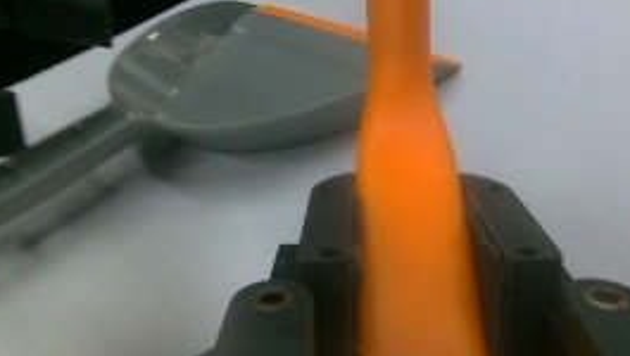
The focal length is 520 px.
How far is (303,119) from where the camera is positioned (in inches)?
9.43

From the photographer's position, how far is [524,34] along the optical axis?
0.290 m

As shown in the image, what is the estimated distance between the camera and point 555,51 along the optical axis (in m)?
0.271

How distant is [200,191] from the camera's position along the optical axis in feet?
0.839

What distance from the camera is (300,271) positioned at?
7.7 cm

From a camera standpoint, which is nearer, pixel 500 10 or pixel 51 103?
pixel 500 10

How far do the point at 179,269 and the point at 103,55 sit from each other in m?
0.244

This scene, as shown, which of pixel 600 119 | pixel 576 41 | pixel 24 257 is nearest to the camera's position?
pixel 600 119

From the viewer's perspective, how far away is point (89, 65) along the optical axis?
39.5 centimetres

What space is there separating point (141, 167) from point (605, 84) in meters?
0.239

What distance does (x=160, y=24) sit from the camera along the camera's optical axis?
13.77 inches

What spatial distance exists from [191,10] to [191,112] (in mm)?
102

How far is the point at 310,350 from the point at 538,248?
0.122 feet

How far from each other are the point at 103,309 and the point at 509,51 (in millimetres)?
240

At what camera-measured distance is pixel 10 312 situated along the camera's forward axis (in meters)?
0.226

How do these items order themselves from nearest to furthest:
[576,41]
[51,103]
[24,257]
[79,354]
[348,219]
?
[348,219] < [79,354] < [24,257] < [576,41] < [51,103]

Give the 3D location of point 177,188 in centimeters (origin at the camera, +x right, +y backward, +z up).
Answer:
(-6.7, -26.1, -0.5)

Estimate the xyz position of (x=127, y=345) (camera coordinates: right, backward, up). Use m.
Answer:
(-0.070, -0.199, -0.063)

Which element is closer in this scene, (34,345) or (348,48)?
(34,345)

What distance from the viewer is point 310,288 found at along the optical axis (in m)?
0.076

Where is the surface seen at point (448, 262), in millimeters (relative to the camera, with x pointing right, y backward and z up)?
(22, -84, -14)

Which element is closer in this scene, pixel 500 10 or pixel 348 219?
pixel 348 219

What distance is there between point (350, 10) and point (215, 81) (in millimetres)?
111
